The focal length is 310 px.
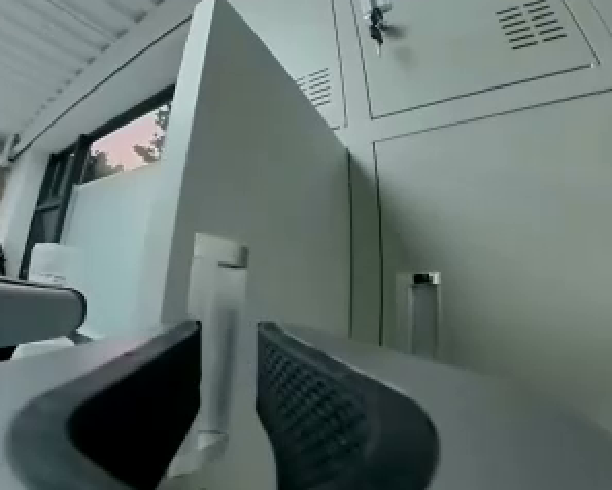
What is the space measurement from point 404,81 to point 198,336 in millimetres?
354

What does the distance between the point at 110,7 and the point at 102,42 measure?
0.366 meters

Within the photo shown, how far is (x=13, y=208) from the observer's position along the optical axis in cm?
242.3

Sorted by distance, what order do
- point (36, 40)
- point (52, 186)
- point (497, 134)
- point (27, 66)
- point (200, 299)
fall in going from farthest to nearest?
1. point (52, 186)
2. point (27, 66)
3. point (36, 40)
4. point (497, 134)
5. point (200, 299)

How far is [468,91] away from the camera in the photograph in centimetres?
30.2

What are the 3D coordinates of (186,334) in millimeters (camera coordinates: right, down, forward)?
(-39, 32, 102)

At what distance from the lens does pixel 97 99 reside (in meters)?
1.917

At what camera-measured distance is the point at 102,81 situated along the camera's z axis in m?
1.722

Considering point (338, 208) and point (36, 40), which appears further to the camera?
point (36, 40)

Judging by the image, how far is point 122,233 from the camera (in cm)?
184.3

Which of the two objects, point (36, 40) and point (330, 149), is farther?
point (36, 40)

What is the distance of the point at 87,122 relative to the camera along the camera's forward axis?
7.245ft

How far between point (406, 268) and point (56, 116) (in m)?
3.181

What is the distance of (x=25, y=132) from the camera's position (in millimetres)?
2532

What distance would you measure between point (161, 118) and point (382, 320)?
2.111 meters

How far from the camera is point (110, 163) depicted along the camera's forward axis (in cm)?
215.0

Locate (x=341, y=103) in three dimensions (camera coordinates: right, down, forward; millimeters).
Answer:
(50, -175, 372)

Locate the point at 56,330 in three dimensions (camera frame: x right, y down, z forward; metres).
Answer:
(-0.125, 0.052, 0.132)

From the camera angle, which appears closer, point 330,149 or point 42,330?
point 42,330

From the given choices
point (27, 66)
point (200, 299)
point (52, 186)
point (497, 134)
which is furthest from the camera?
point (52, 186)

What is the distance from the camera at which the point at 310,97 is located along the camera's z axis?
0.396 m

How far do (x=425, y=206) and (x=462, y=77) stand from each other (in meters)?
0.151

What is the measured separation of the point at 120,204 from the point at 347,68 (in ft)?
6.727
